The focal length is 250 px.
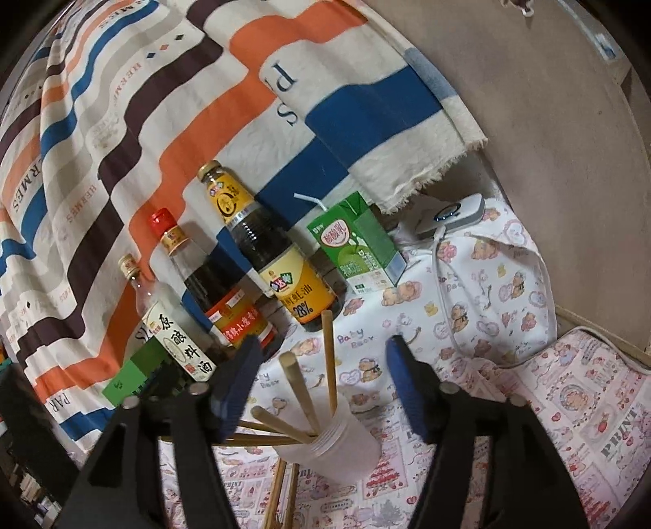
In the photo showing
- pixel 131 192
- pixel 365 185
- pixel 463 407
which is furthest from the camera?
pixel 131 192

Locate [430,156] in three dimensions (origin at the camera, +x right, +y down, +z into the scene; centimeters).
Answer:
(9.9, -10.9, 19.8)

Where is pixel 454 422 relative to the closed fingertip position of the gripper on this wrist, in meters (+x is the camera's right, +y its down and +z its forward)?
(0.038, 0.008, -0.071)

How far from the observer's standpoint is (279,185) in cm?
29.5

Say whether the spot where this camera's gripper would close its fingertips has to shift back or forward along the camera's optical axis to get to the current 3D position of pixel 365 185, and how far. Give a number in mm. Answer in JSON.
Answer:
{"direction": "forward", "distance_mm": 83}

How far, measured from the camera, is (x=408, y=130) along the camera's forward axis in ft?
0.639

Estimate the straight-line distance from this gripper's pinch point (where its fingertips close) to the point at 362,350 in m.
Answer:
0.168

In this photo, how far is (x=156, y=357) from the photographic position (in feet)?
1.011

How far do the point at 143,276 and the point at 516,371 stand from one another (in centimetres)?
51.0

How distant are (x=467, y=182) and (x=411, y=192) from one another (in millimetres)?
158

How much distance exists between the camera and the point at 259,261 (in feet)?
0.905

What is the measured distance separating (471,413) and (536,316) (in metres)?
0.344

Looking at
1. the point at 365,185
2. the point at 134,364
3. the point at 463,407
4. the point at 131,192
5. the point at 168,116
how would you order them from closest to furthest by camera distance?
the point at 463,407 < the point at 365,185 < the point at 168,116 < the point at 134,364 < the point at 131,192

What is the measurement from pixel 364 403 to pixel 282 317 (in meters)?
0.183

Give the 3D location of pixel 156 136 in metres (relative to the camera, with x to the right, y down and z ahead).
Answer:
(-0.230, -0.190, 0.244)

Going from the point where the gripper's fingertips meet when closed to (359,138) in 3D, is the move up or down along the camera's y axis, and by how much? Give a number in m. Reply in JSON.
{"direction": "up", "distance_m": 0.153}

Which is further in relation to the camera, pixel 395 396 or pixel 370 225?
pixel 395 396

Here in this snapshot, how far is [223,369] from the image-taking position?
8.7cm

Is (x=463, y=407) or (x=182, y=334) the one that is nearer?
(x=463, y=407)

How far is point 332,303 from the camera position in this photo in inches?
11.64

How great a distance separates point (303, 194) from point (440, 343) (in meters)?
0.255

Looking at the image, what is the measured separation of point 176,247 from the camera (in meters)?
0.289

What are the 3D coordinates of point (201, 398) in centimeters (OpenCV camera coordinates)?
(-4.2, 4.2, 7.0)

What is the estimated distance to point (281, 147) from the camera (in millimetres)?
282

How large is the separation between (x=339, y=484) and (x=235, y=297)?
27.5 cm

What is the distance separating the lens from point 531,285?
10.31 inches
